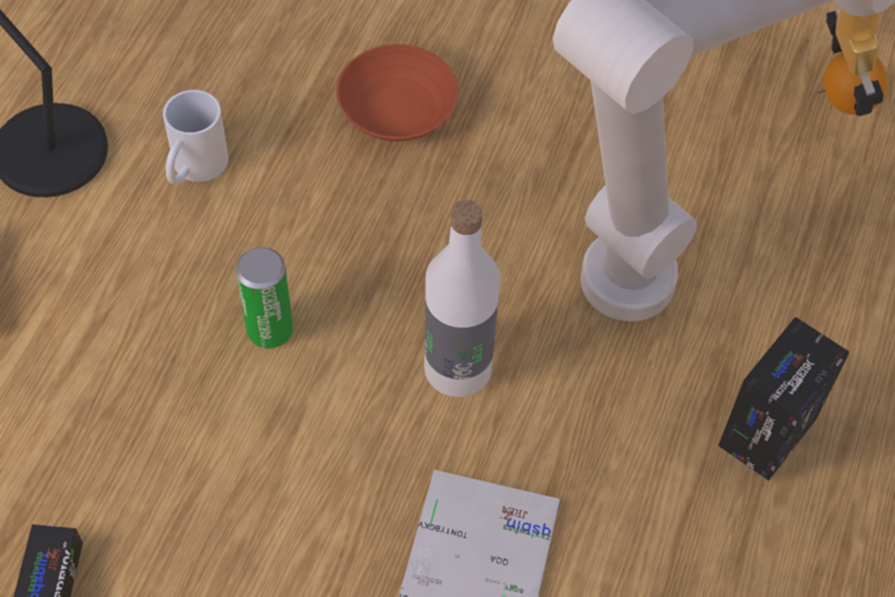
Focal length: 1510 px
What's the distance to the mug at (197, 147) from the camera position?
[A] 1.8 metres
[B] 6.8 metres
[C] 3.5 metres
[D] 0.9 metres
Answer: [A]
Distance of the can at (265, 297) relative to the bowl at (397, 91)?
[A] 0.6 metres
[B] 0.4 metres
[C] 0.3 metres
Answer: [B]
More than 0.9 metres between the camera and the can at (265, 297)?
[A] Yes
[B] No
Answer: [A]
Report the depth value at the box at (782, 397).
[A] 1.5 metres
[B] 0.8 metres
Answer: [A]
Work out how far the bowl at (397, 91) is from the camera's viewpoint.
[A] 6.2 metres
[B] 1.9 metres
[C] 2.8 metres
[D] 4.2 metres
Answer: [B]
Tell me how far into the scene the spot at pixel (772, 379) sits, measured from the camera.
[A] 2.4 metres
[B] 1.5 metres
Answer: [B]
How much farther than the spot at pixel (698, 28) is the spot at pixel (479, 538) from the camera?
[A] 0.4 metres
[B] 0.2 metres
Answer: [B]
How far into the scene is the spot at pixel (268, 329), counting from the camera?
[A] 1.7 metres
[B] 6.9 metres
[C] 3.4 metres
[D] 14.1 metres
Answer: [A]
